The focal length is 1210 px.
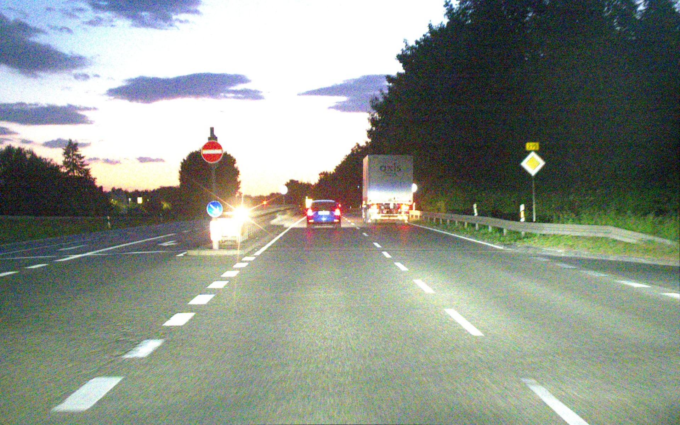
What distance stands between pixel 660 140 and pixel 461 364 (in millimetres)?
27923

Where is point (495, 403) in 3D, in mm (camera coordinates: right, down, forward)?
(1234, 1523, 9508)

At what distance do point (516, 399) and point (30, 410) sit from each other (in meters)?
3.83

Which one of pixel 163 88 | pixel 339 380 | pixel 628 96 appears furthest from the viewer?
pixel 628 96

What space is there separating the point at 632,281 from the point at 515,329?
9.67 metres

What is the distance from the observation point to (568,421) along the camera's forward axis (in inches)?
346

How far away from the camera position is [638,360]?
481 inches

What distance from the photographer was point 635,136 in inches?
1448

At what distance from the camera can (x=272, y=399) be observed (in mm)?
9889

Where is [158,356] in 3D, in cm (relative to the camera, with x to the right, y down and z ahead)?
(-185, 153, 1256)

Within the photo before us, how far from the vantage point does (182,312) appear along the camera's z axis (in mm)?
17556

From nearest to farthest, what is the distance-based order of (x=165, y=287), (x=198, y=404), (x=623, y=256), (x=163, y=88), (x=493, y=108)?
(x=198, y=404) → (x=165, y=287) → (x=623, y=256) → (x=163, y=88) → (x=493, y=108)

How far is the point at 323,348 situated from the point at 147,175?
1997 centimetres

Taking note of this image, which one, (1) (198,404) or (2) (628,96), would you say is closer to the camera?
(1) (198,404)

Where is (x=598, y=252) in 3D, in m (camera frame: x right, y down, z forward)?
(6.76, 1.14, 31.50)

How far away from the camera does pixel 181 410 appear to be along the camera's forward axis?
9327mm

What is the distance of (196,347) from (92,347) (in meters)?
1.17

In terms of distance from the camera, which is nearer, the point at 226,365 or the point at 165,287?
the point at 226,365

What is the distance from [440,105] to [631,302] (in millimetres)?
46006

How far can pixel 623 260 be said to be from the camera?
1177 inches

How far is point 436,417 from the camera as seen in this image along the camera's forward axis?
9.06 metres

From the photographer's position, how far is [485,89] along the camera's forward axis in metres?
59.0

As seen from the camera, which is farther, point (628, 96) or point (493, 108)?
point (493, 108)
